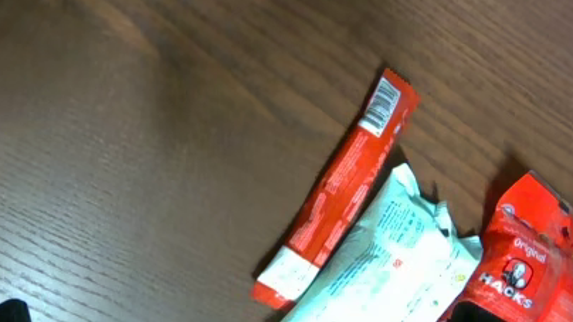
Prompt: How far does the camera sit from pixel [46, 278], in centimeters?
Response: about 23.6 centimeters

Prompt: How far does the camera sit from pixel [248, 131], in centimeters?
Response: about 26.5 centimeters

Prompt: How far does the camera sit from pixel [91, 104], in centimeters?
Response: about 23.9 centimeters

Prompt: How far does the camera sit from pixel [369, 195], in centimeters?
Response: about 28.3 centimeters

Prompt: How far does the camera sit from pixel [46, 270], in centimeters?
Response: about 23.5 centimeters

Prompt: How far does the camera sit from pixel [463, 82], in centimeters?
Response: about 30.6 centimeters

